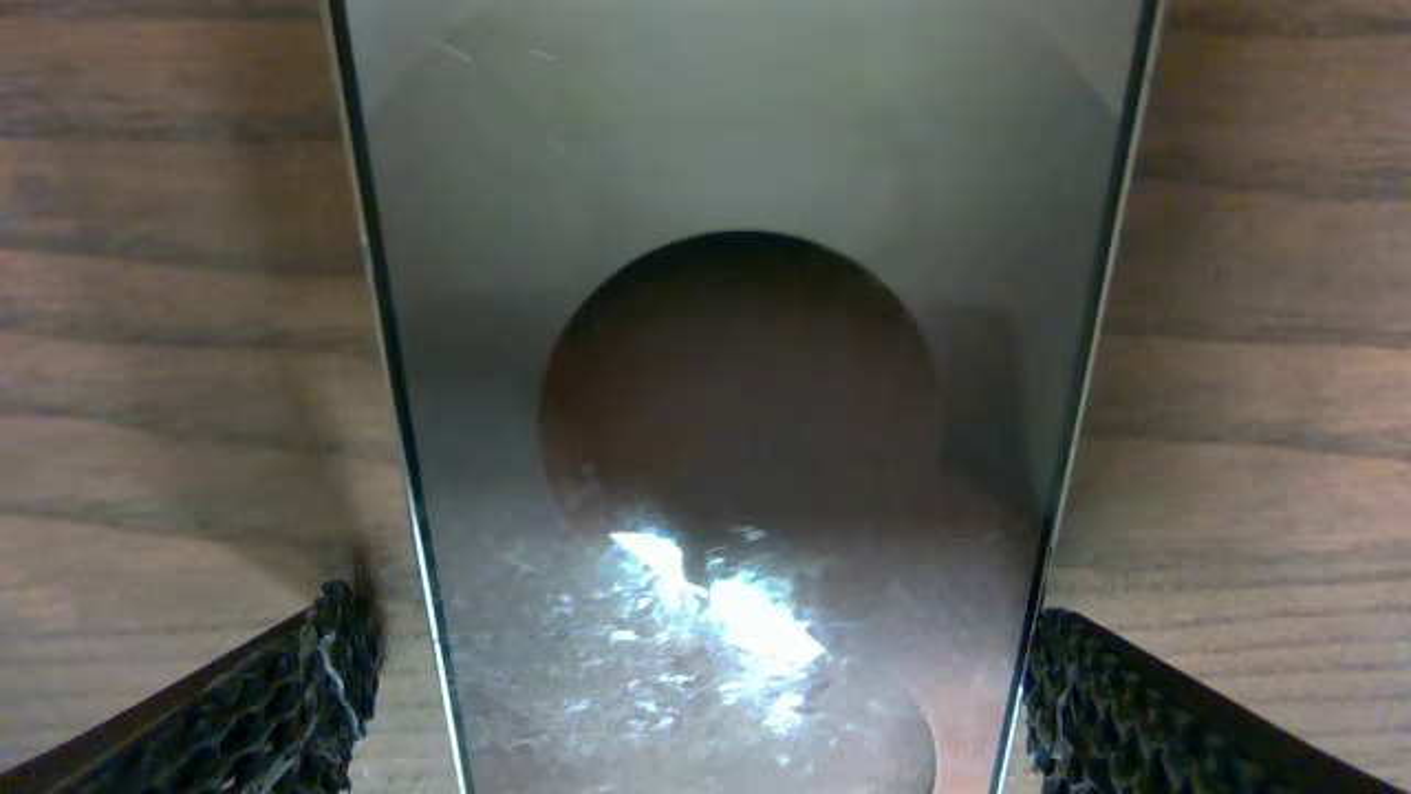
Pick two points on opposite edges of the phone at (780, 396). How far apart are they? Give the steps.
Physical size ≈ 8.2 cm
Endpoints: (395, 396), (1083, 396)
Size in the image = 1083 - 395 = 688 px
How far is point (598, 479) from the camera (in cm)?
8.7
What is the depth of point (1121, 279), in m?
0.085
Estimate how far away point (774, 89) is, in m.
0.071
